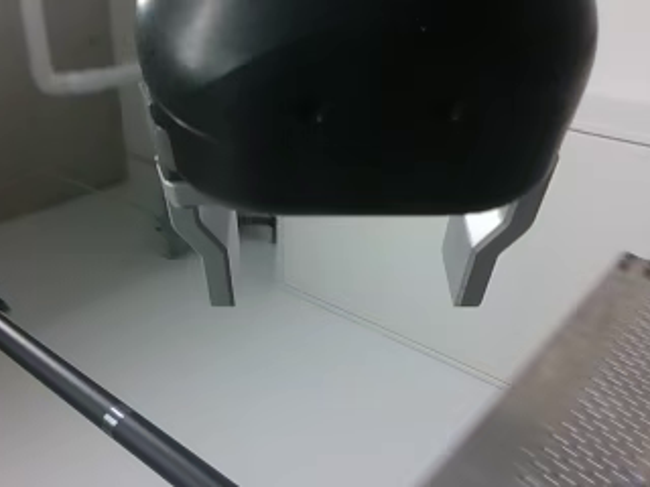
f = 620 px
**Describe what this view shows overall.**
A black gripper body with two grey metal fingers hangs at the top of the view, its fingers apart with nothing between them. Below it is a plain pale surface, with a dark rod crossing the lower left corner. A metal piece with a textured pattern of small marks sits at the lower right.

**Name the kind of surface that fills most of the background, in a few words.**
A plain, pale surface

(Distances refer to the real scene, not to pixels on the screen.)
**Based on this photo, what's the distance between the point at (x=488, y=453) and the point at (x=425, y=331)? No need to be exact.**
121 centimeters

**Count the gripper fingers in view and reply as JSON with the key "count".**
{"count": 2}

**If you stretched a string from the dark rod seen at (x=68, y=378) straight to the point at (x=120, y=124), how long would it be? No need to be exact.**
227 centimeters

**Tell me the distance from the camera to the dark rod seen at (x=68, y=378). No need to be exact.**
58 centimeters

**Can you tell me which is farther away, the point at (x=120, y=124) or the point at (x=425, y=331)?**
the point at (x=120, y=124)

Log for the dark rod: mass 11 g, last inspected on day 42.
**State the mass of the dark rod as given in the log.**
The log gives the dark rod's mass as 11 g.

